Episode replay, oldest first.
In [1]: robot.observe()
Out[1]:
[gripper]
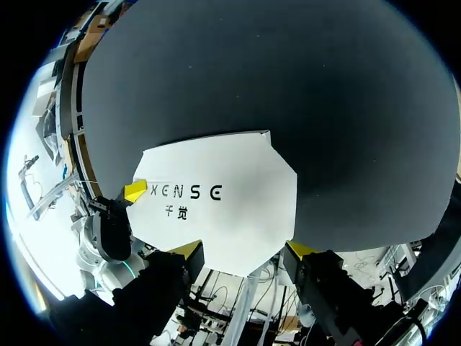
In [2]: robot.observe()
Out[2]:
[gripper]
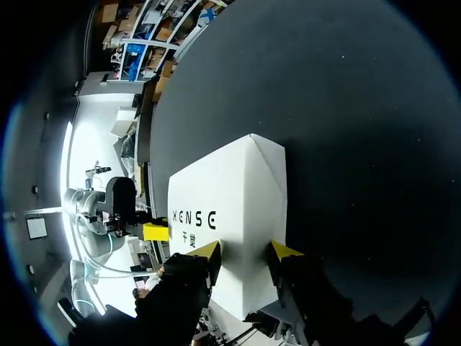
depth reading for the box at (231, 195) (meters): 0.103
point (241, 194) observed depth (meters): 0.097
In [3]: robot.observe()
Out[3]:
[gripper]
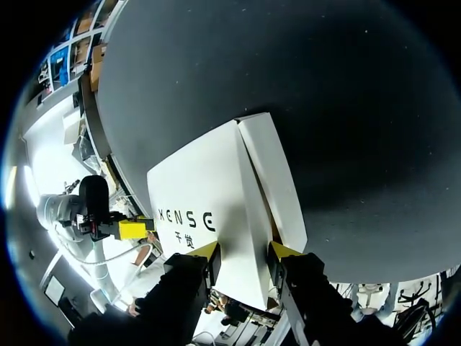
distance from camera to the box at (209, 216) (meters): 0.113
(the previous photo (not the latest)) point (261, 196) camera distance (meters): 0.101
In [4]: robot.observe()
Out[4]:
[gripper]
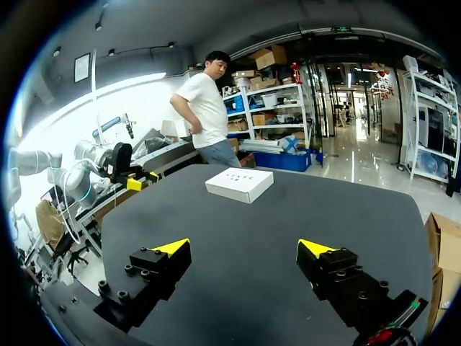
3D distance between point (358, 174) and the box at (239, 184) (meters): 2.298
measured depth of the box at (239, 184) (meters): 0.490
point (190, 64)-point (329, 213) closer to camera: point (329, 213)
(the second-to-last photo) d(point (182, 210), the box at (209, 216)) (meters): 0.044
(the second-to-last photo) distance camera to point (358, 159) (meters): 0.085
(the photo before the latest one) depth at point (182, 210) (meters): 0.140
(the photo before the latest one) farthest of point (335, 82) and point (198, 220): point (198, 220)
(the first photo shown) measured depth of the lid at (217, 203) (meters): 0.155
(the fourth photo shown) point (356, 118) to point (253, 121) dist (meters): 5.152
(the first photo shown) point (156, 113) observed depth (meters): 0.213
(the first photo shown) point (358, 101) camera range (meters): 0.123
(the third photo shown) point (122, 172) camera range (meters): 0.994
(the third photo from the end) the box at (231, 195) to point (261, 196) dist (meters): 0.020
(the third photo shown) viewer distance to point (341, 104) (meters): 0.073
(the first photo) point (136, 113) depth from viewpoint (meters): 0.225
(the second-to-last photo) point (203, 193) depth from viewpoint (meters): 0.113
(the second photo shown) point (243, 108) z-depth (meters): 0.176
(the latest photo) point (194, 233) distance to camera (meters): 0.370
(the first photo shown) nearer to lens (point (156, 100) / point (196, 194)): point (196, 194)
